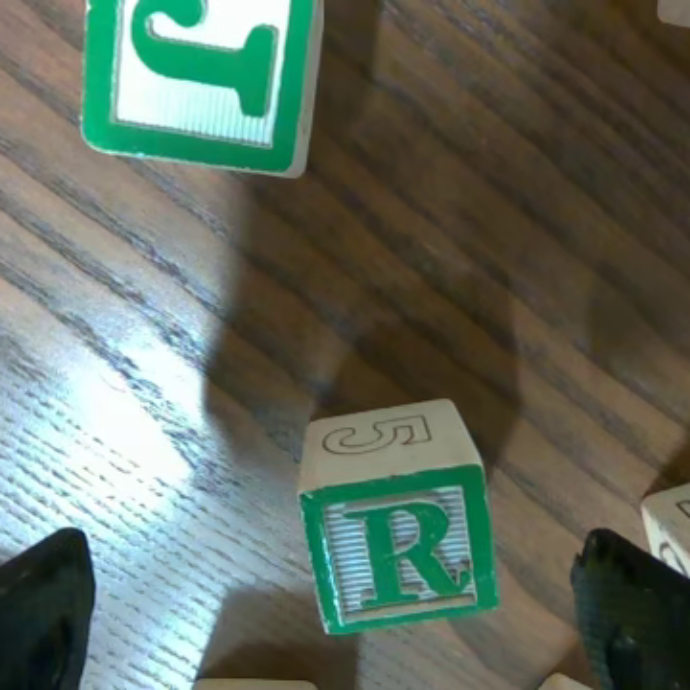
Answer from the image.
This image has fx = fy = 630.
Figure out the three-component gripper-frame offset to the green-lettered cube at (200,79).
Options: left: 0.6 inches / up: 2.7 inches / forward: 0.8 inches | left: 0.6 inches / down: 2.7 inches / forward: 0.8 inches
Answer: left: 0.6 inches / up: 2.7 inches / forward: 0.8 inches
